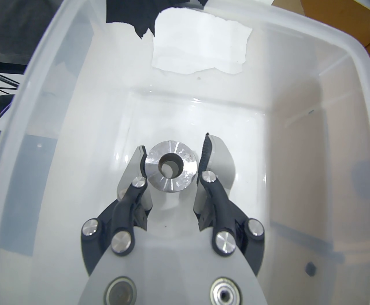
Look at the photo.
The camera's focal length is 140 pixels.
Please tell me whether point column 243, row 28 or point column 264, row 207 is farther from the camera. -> point column 264, row 207
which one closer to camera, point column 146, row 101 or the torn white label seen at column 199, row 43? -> torn white label seen at column 199, row 43
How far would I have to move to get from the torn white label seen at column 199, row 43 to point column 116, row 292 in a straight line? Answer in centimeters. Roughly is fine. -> 14
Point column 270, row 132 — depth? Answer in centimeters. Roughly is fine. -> 16
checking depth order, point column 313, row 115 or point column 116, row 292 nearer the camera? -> point column 116, row 292
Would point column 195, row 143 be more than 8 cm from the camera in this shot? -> yes
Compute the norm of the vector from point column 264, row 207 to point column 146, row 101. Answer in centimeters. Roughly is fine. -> 18
